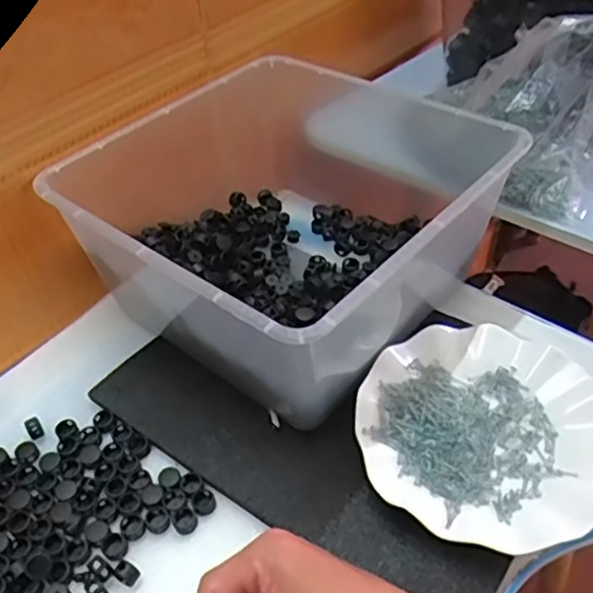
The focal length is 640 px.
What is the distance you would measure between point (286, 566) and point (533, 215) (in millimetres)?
392

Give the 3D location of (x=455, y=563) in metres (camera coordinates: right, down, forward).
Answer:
(0.104, 0.174, 0.413)

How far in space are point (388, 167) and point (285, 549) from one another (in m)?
0.430

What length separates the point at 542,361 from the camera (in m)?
0.507

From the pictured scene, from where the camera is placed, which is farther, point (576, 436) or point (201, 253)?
point (201, 253)

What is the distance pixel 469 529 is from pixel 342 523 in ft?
0.276

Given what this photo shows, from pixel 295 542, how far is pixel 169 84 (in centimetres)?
42.6

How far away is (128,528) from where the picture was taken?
1.471 feet

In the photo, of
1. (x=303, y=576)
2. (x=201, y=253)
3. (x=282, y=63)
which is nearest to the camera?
(x=303, y=576)

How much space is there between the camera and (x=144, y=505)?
0.459 meters

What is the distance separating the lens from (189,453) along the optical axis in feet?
1.603

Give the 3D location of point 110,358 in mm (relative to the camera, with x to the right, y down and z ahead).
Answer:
(-166, 55, 566)

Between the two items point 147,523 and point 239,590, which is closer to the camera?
point 239,590

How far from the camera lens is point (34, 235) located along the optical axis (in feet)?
1.791

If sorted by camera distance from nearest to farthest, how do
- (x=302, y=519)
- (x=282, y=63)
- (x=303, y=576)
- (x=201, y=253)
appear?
(x=303, y=576) → (x=302, y=519) → (x=201, y=253) → (x=282, y=63)

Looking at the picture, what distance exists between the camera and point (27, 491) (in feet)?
1.546

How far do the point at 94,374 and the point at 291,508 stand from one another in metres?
0.219

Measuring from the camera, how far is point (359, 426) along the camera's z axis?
1.533 ft

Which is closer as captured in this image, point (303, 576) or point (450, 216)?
point (303, 576)

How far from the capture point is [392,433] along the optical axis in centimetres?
46.4

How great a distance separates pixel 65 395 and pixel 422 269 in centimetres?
34.0

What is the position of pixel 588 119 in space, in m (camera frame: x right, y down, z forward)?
(0.268, -0.162, 0.592)

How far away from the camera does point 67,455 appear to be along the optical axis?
1.616 feet
